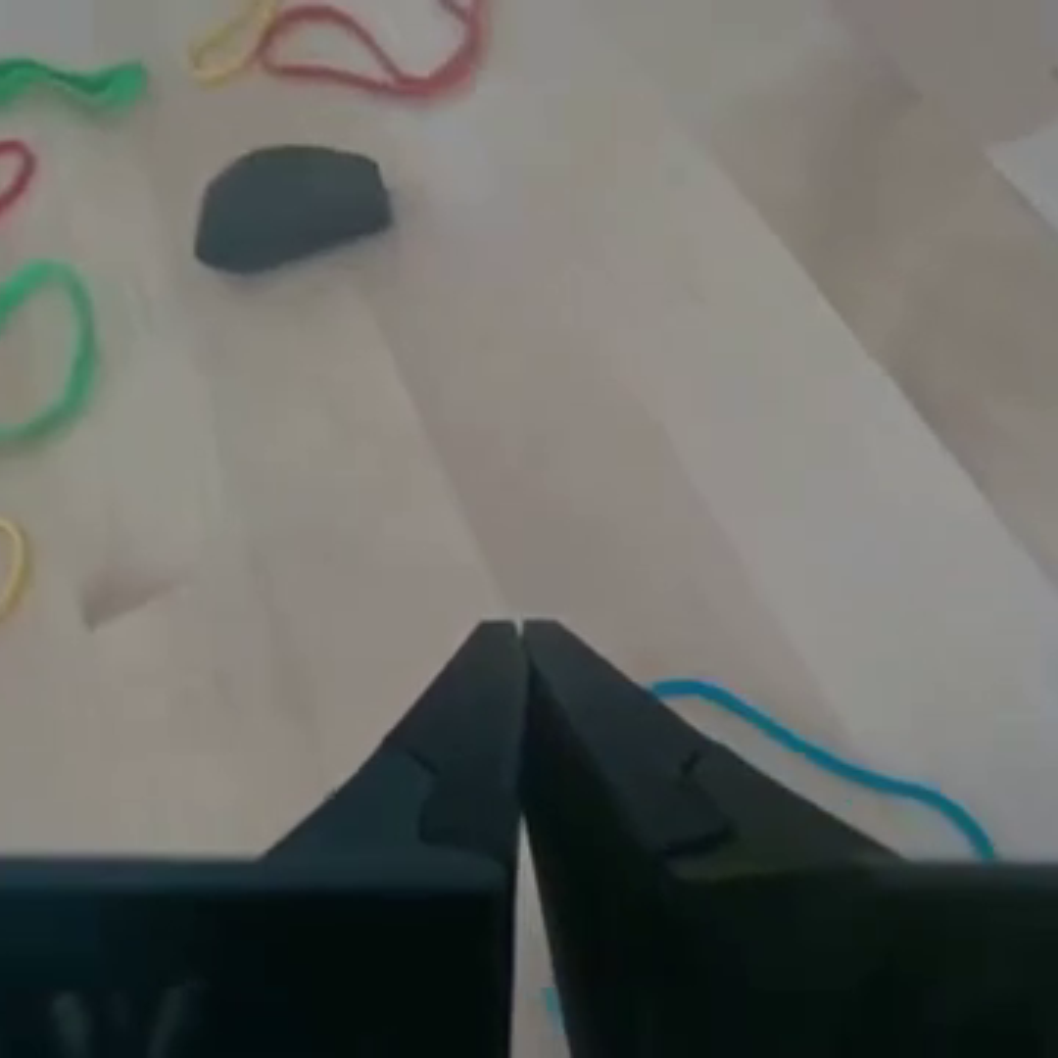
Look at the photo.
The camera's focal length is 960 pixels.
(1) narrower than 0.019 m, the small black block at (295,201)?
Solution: Nope.
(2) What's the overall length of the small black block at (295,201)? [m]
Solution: 0.051 m.
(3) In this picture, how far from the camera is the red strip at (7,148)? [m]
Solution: 0.323 m.
